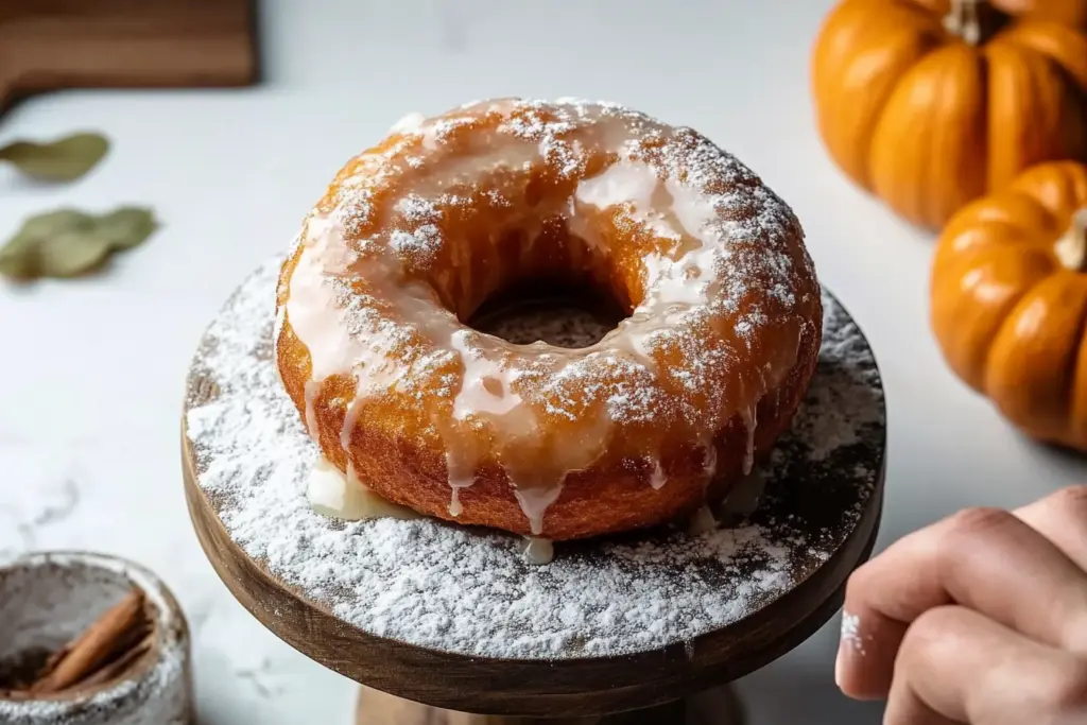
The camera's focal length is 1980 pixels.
Can you tell how far the glazed pumpkin donut is from the camera, in centimeters?
Answer: 37 cm
Determine whether the cinnamon stick at pixel (96, 645) is positioned at a distance of less than 79 cm from the camera. (yes/no)
Answer: yes
camera to the spot at (908, 167) distance pls
Give it in centimeters.
Answer: 54 cm
How far is the spot at (160, 261) from me, looking through this camera, in centimeters?
Answer: 56 cm
the depth at the spot at (97, 567), in centimeters?
Answer: 43 cm
distance camera the spot at (1003, 96)
Give it in centimeters.
Answer: 53 cm
how far away is the spot at (908, 167) from the glazed pumpkin donut at pixel (545, 395)
Give it in centimeters.
Answer: 21 cm
